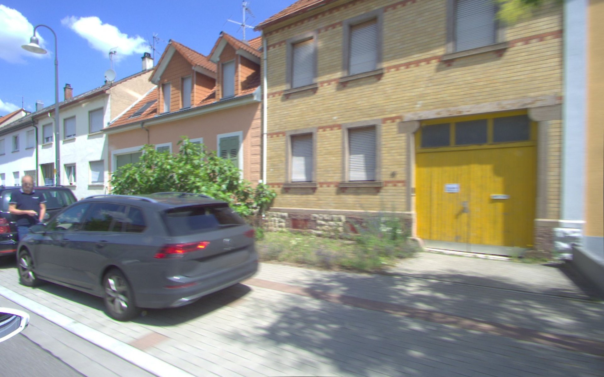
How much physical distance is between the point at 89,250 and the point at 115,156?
1510cm

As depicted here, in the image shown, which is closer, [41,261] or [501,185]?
[41,261]

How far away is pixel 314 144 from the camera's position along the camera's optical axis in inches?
381

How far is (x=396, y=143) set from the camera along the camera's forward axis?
27.0ft

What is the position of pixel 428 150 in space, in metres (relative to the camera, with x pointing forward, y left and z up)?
(7.96, -3.27, 1.10)

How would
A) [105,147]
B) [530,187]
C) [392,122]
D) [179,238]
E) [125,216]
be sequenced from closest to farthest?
1. [179,238]
2. [125,216]
3. [530,187]
4. [392,122]
5. [105,147]

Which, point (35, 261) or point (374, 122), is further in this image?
point (374, 122)

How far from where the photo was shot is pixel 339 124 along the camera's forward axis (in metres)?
9.21

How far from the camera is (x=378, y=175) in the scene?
28.1 feet

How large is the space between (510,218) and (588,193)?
1.41m

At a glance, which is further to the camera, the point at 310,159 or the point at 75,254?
the point at 310,159

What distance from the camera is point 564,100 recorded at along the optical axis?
20.8 ft

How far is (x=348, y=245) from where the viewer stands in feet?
27.2

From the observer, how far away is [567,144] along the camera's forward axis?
6307 mm

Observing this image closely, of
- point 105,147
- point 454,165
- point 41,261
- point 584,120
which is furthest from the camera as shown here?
point 105,147

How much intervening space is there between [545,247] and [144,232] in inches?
297

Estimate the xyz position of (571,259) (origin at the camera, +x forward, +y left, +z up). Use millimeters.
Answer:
(6218, -5414, -1275)

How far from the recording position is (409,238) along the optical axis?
7.99 m

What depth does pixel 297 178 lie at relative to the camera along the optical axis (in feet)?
33.4

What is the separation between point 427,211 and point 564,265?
289cm

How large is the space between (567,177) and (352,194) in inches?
188

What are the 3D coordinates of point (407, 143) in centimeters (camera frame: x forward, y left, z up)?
(810, -276, 128)

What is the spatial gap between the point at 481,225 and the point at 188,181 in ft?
27.4
